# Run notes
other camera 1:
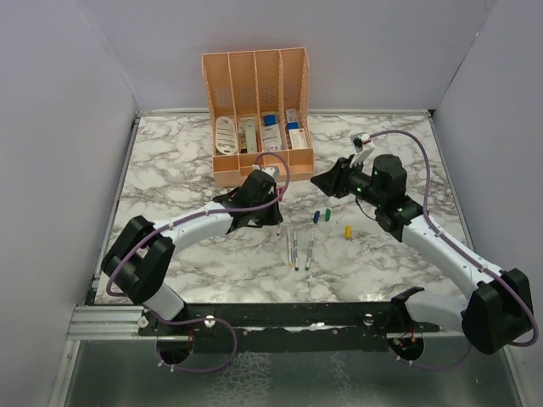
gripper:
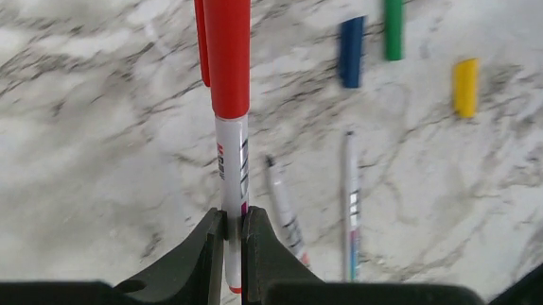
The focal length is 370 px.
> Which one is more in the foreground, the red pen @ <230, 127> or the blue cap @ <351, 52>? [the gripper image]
The red pen.
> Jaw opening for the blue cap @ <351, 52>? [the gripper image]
1.4 cm.
